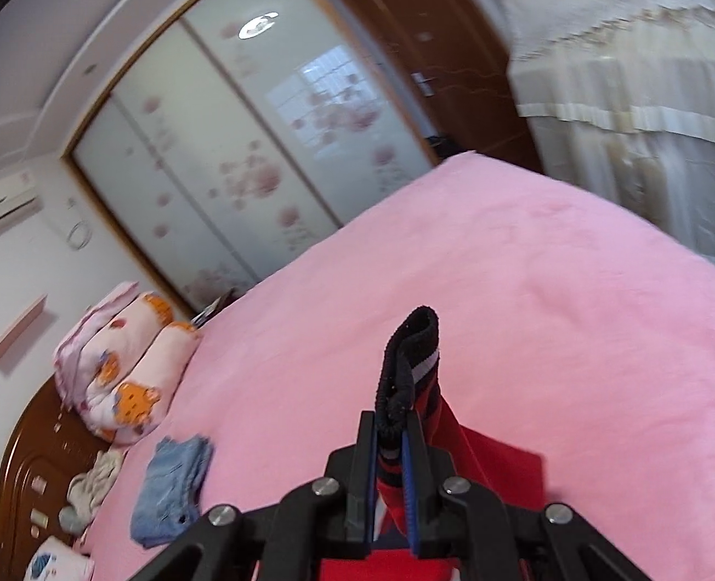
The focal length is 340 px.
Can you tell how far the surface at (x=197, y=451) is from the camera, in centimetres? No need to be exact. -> approx. 61 cm
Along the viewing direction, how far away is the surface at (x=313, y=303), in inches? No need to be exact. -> approx. 37 in
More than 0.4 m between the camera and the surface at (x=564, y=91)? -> yes
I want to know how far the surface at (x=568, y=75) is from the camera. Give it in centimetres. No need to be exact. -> approx. 86 cm
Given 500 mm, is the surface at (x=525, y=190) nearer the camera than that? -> no
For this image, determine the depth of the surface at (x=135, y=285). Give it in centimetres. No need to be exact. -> approx. 145 cm
